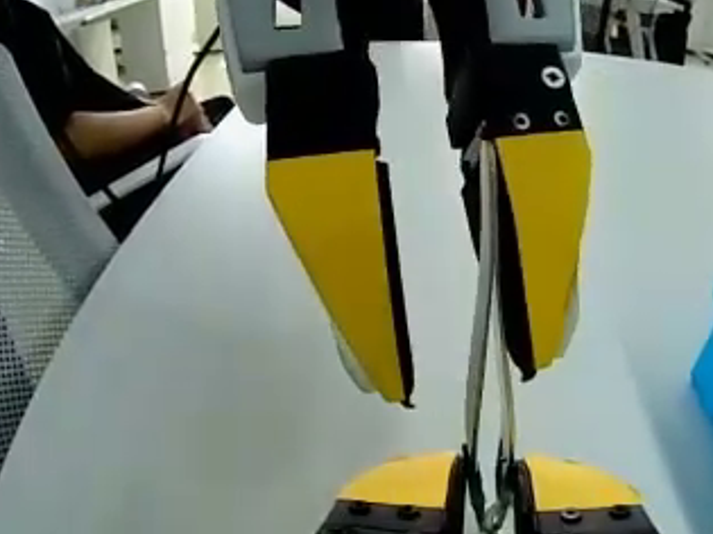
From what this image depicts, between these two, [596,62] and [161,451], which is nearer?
[161,451]

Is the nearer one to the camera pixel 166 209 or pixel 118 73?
pixel 166 209

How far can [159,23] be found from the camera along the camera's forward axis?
9.109 ft

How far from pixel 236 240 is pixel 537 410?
18.5 centimetres

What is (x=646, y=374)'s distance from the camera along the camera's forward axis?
0.554 feet

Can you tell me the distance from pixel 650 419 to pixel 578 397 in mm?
31

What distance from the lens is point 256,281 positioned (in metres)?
0.241

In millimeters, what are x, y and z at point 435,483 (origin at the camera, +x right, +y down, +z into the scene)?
(14, 46, 93)

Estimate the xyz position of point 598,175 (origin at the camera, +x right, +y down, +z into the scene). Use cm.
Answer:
(16.9, -6.5, 30.2)

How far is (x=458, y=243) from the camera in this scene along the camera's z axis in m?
0.253

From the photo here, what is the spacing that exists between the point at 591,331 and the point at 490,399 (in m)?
0.060

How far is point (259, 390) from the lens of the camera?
18.7 centimetres

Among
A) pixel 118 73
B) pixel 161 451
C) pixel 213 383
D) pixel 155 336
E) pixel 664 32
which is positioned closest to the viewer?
pixel 161 451

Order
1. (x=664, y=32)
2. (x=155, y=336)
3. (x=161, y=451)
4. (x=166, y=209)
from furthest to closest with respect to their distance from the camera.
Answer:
1. (x=664, y=32)
2. (x=166, y=209)
3. (x=155, y=336)
4. (x=161, y=451)

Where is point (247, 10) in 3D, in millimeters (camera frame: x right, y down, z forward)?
(-26, -53, 90)

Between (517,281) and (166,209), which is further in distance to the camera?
(166,209)

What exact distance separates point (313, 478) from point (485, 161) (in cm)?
12.3

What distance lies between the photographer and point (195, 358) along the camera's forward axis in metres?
0.203

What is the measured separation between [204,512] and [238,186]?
222 millimetres

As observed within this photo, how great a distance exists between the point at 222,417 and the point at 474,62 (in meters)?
0.155

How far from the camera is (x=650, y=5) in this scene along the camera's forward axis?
62.15 inches

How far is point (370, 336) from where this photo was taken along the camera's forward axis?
0.083 metres

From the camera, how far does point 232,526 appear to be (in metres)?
0.142
